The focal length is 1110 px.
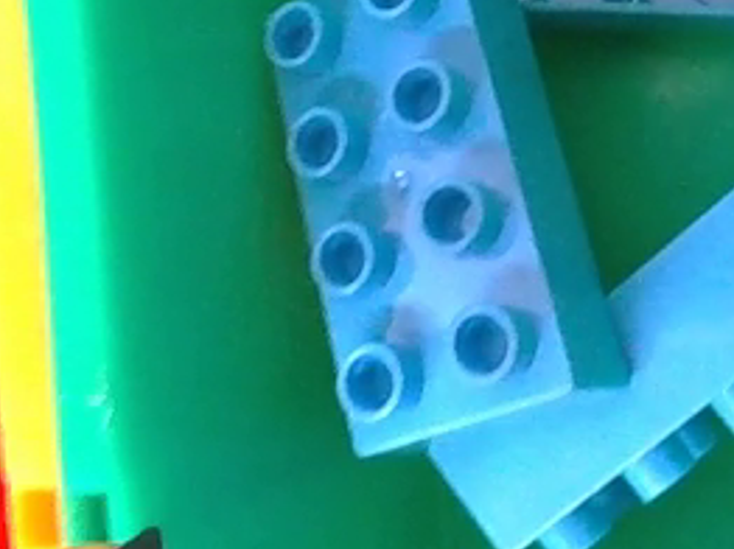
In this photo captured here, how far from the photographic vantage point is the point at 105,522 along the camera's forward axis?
13.2cm

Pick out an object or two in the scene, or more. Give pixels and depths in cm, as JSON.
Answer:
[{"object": "studded blue brick", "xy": [424, 200], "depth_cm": 13.8}]

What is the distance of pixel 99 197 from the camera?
13.1cm

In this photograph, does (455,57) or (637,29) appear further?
(637,29)

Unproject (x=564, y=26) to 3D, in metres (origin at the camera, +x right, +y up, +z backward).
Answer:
(0.031, 0.039, -0.169)

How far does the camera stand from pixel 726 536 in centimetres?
17.2

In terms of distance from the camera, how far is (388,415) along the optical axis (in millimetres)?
138

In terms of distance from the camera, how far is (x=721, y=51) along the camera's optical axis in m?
0.167

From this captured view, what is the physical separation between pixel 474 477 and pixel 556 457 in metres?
0.012

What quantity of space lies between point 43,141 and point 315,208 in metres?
0.036

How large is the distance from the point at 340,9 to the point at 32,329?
58 millimetres

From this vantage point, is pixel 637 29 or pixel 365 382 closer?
pixel 365 382

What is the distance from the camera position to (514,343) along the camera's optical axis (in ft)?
0.427

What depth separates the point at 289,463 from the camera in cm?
15.5

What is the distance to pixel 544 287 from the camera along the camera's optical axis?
0.132 meters

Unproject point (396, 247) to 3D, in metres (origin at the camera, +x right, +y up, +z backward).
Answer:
(0.004, 0.004, -0.142)
